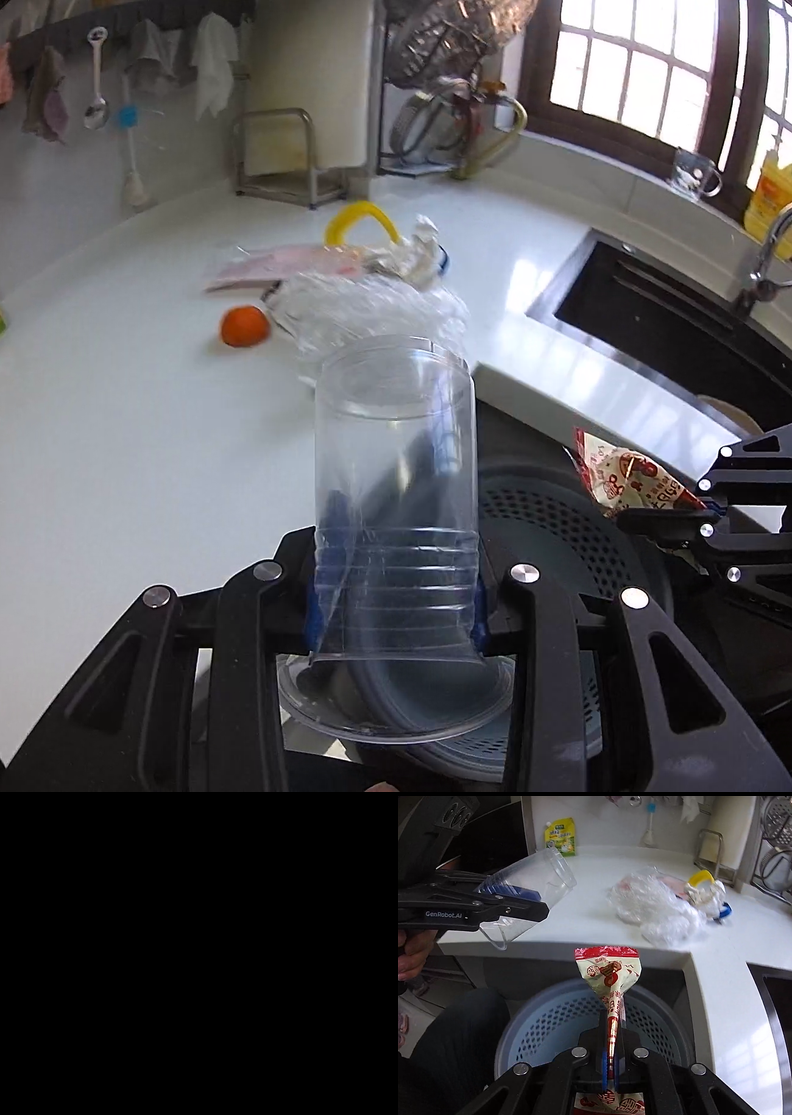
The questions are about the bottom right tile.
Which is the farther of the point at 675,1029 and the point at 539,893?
the point at 675,1029

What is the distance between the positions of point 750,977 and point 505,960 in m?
0.39

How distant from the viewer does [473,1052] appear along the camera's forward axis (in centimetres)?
26.3

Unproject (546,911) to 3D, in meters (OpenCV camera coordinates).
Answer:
(-0.043, -0.039, 0.156)

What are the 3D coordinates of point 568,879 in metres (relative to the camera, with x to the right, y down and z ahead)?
(-0.023, -0.066, 0.148)

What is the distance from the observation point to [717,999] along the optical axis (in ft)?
0.53

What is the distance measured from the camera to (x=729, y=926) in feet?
0.88

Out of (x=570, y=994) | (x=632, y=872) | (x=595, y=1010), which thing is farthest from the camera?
(x=632, y=872)

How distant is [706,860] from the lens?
0.51 m

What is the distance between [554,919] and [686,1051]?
0.28 m

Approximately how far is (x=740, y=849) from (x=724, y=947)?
1.104ft

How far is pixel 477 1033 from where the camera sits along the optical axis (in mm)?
287

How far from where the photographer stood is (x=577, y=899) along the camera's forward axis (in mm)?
341

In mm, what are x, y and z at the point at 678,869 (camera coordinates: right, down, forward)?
(272, -300, 522)

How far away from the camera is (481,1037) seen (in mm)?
290

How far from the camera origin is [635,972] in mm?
120

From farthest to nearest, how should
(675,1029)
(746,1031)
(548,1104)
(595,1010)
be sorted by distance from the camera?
(595,1010)
(675,1029)
(746,1031)
(548,1104)

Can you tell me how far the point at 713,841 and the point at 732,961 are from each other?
1.613ft

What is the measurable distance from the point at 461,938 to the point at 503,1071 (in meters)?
0.25

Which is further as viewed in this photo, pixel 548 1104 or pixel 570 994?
pixel 570 994

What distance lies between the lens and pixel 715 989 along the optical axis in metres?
0.17

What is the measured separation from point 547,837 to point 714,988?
77.7cm

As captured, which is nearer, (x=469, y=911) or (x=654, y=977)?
(x=469, y=911)
